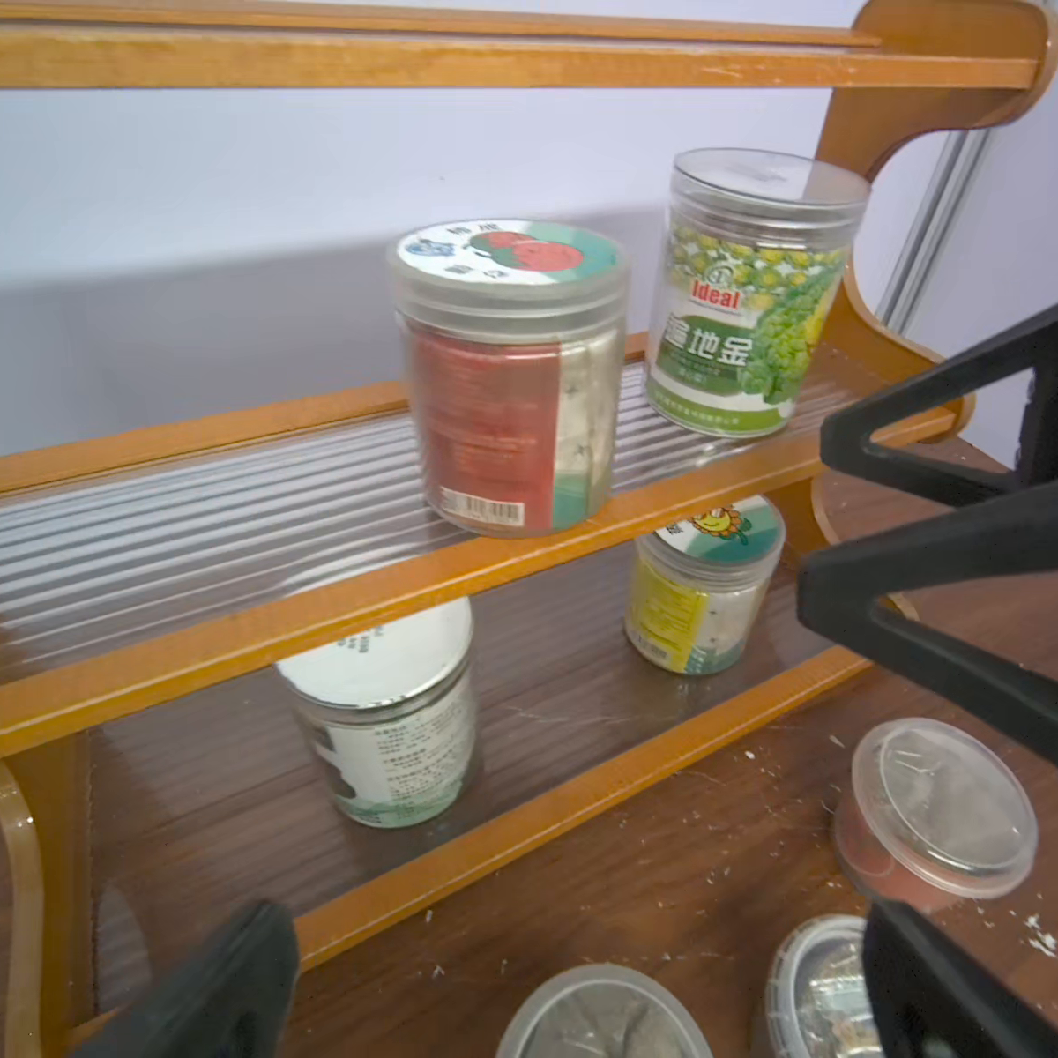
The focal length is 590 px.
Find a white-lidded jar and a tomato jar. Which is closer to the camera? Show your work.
White-lidded jar: pixel (706, 563), depth ≈ 31.6 cm
Tomato jar: pixel (507, 292), depth ≈ 17.4 cm
Comparison: 17.4 < 31.6
Closer: tomato jar
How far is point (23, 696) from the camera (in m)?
0.168
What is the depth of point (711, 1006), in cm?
26.4
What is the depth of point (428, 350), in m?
0.188
